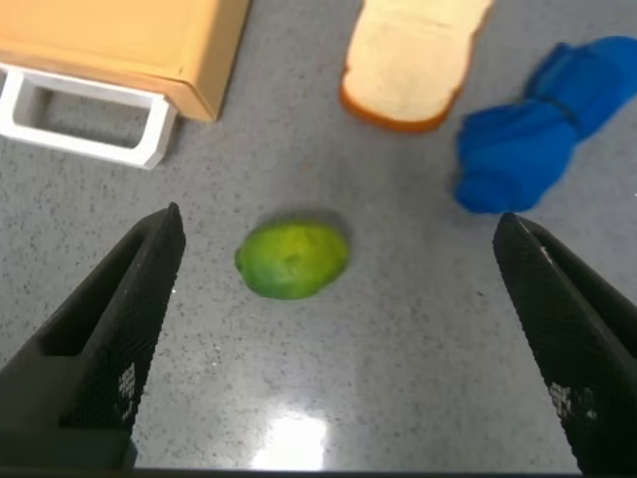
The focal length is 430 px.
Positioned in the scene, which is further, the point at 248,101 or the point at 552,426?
the point at 248,101

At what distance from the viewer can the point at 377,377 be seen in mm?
353

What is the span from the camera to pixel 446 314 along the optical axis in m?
0.358

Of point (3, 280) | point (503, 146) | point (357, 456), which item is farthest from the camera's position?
point (3, 280)

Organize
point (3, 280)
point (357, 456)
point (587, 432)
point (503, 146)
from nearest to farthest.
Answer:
1. point (587, 432)
2. point (503, 146)
3. point (357, 456)
4. point (3, 280)

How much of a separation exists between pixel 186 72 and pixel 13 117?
0.554ft

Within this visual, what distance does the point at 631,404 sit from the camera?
0.072 metres

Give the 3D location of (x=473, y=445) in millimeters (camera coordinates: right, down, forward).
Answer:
(123, 164, 342)

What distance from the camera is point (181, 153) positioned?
390 mm

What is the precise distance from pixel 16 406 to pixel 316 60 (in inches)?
15.14

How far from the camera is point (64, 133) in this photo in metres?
0.399

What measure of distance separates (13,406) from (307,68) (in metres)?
0.380

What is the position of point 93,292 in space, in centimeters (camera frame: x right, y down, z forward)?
(-4.6, 1.1, 8.7)

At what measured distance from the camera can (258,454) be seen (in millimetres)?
349

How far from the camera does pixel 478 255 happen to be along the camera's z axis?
363 millimetres

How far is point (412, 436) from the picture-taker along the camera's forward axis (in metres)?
0.345

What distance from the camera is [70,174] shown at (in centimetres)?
39.3

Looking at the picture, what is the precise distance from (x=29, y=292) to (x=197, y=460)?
212 millimetres

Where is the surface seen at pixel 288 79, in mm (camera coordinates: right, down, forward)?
(-27, -146, 394)

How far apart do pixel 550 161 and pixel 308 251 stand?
0.630 ft

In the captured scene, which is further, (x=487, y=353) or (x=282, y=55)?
(x=282, y=55)

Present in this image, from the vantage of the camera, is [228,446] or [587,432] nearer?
[587,432]

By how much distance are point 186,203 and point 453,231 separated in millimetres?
234
